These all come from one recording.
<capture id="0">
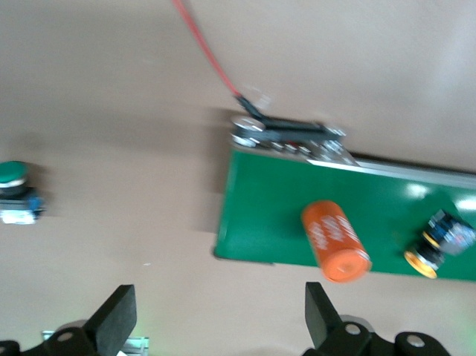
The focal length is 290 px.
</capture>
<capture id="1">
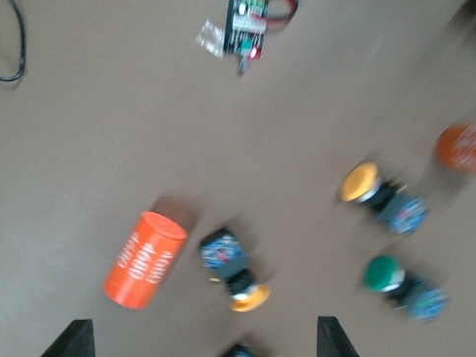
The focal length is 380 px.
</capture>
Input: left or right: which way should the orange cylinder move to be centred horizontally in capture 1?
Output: Right
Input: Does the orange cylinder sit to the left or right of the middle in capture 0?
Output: Right
